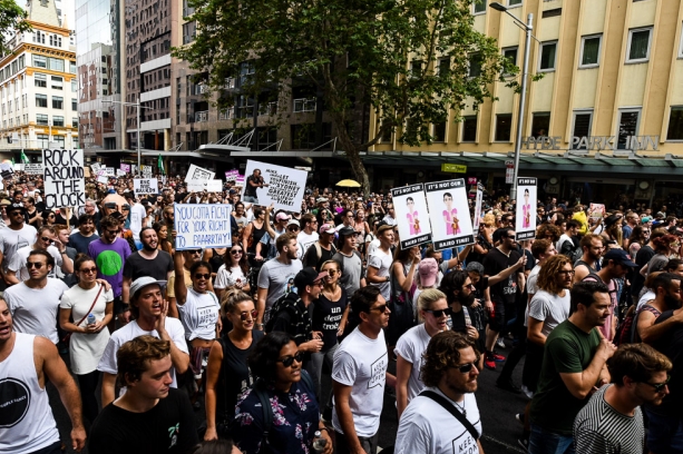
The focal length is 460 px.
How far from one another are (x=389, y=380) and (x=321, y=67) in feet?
75.3

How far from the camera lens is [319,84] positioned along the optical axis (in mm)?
24877

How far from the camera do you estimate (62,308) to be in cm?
400

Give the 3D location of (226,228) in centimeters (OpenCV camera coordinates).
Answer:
(-154, 3, 609)

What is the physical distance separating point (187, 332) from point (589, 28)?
894 inches

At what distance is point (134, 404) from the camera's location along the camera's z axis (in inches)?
89.5

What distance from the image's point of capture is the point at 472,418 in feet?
8.15

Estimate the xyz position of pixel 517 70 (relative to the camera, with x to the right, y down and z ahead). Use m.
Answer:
(7.81, -6.95, 20.83)

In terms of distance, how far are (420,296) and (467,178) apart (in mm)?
22123

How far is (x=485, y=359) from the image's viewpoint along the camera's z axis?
6.44 meters

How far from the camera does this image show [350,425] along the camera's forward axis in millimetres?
2911

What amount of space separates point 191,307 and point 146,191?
12.0 meters

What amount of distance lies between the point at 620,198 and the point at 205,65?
21.4 meters

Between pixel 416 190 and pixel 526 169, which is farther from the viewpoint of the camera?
pixel 526 169

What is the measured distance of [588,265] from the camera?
19.3ft

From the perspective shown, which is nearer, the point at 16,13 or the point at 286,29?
the point at 16,13

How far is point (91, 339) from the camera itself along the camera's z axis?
4.07 meters

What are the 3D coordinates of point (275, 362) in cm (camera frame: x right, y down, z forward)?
(-35, 71, 239)

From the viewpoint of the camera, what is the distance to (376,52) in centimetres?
2109

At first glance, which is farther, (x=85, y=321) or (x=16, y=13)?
(x=16, y=13)

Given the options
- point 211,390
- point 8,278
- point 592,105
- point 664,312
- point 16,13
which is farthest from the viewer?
point 592,105

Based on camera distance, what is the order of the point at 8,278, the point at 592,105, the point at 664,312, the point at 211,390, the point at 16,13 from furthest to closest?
the point at 592,105, the point at 16,13, the point at 8,278, the point at 664,312, the point at 211,390

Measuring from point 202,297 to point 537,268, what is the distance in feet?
13.0
